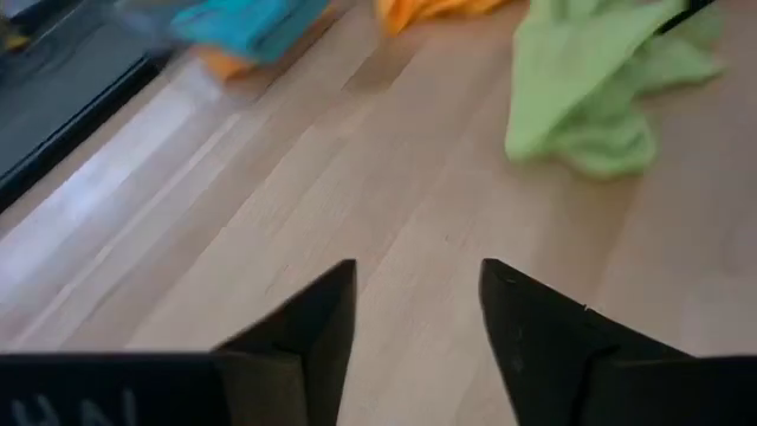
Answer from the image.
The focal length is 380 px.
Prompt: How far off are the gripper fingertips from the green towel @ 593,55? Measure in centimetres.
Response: 24.9 cm

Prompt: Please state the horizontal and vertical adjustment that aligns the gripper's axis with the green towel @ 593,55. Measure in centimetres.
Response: right 13.8 cm and up 7.1 cm

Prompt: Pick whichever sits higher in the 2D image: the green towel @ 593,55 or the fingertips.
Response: the green towel @ 593,55

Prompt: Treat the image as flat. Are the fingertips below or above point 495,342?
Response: above

